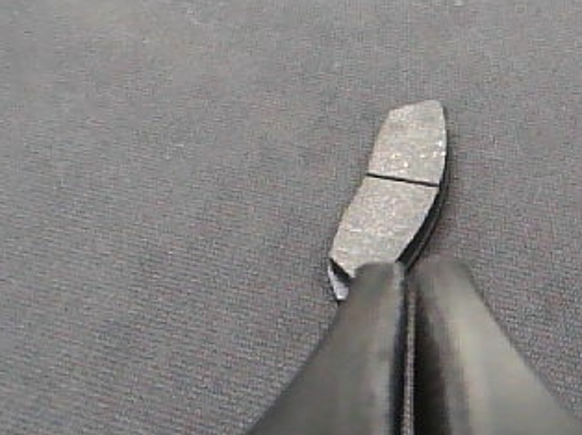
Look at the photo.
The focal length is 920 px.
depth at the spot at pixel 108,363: 0.373 m.
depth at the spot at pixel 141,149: 0.440 m.
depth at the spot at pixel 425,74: 0.441 m.
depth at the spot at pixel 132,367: 0.370 m.
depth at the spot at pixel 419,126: 0.408 m.
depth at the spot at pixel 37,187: 0.435 m.
